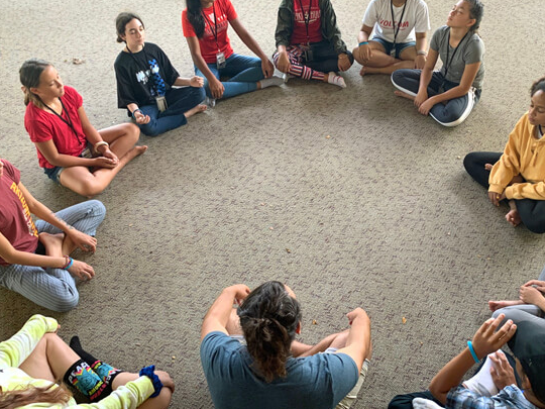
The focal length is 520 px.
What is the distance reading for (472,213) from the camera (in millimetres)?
2360

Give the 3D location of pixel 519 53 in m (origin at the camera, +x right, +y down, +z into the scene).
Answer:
(1.62, -0.99, 3.33)

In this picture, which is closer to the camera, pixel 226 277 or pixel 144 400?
pixel 144 400

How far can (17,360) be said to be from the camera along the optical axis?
5.43 ft

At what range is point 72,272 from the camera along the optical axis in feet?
6.98

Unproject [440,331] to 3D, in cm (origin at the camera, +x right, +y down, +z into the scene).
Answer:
(63, 48, 193)

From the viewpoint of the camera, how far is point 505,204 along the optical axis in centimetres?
239

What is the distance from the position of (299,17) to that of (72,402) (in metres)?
2.40

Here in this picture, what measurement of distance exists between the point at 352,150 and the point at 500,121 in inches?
33.9

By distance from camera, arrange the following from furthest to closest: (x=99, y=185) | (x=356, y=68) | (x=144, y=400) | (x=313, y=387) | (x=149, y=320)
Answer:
1. (x=356, y=68)
2. (x=99, y=185)
3. (x=149, y=320)
4. (x=144, y=400)
5. (x=313, y=387)

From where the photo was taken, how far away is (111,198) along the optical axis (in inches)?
99.8

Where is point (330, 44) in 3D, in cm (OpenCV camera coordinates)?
(36, -98, 318)

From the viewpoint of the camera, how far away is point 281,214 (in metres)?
2.41

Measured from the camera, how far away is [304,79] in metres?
3.23

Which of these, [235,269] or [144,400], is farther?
[235,269]

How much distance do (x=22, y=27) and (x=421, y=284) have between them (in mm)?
3390

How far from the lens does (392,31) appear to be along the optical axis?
10.3ft

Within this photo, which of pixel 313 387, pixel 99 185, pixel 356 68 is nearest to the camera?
pixel 313 387

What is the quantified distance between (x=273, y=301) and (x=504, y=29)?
317 cm

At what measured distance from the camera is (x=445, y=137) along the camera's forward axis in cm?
275

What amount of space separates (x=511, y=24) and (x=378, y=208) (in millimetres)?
2128

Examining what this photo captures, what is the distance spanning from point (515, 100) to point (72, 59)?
2.79 metres

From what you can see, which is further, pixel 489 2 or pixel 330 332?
pixel 489 2
